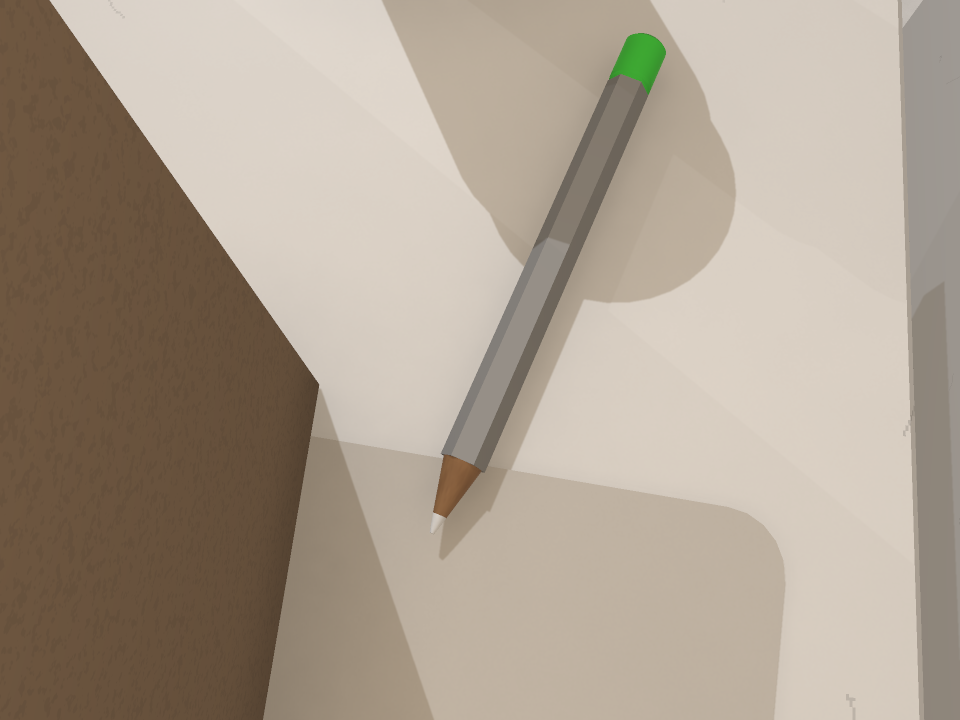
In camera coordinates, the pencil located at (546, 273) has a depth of 22.3 centimeters.
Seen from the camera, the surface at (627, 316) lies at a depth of 23.2 centimeters.
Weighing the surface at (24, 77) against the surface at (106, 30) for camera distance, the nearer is the surface at (24, 77).
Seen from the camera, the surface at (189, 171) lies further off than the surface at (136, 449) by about 12.5 centimeters.
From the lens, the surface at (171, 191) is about 11.8 centimeters away.
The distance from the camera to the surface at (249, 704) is 19.3 centimeters.
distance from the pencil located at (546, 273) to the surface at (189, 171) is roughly 9.6 centimeters
